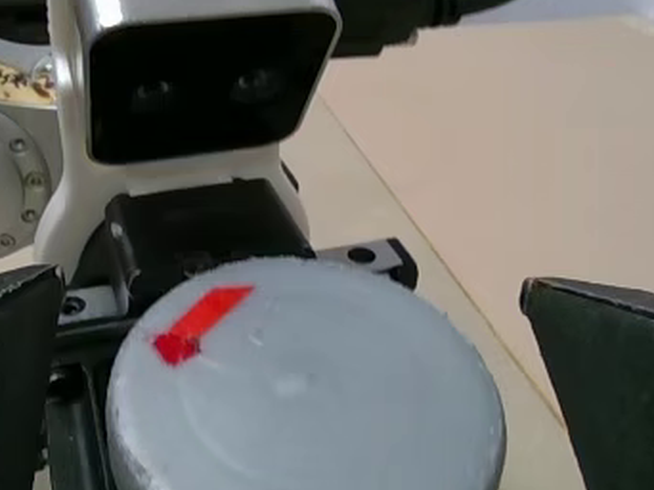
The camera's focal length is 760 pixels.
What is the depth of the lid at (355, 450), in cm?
8.2
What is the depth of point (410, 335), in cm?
9.3
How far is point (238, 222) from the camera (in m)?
0.14
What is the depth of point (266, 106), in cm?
13.0
